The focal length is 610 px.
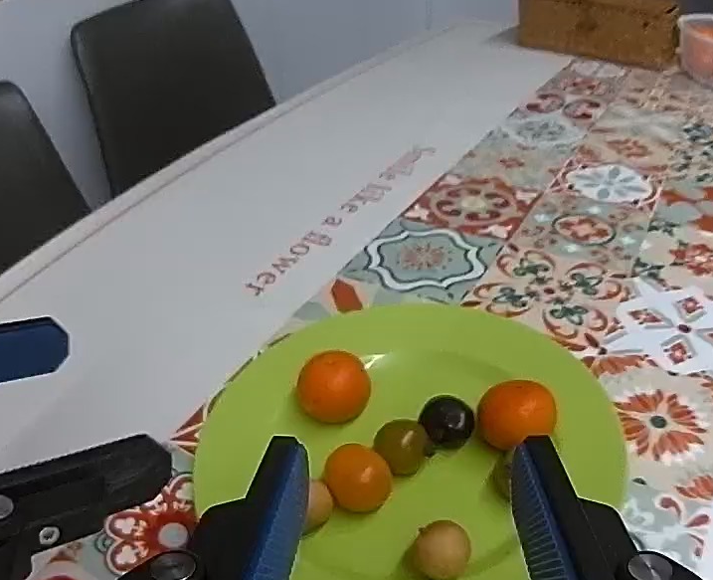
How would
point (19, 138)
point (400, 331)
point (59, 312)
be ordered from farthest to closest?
point (19, 138) > point (59, 312) > point (400, 331)

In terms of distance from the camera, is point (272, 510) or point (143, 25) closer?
point (272, 510)

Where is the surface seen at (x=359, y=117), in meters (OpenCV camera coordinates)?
(0.002, -0.206, 0.717)

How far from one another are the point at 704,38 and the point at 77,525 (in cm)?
89.2

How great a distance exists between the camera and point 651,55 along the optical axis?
0.799 meters

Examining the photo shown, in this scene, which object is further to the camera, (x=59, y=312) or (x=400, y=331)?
(x=59, y=312)

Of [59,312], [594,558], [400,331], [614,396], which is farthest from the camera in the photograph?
[59,312]

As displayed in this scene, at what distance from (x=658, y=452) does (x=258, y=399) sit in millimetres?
223

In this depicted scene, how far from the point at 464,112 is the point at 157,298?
1.412ft

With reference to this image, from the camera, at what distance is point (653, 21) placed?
771 mm

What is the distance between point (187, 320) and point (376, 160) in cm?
27.4

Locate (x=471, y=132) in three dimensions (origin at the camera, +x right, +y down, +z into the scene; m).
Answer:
(0.125, -0.173, 0.651)

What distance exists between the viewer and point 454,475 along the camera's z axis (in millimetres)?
297

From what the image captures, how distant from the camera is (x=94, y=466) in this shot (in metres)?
0.123

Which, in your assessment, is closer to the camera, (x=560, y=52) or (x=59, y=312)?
(x=59, y=312)

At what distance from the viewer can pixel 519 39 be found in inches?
36.22

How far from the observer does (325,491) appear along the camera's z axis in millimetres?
276

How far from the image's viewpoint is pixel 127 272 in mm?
494

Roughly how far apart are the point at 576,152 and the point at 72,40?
865 mm

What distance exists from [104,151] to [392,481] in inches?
35.88

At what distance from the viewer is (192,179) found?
628 mm

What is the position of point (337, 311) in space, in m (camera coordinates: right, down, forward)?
(-0.013, 0.015, 0.422)

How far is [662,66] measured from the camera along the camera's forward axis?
31.64 inches
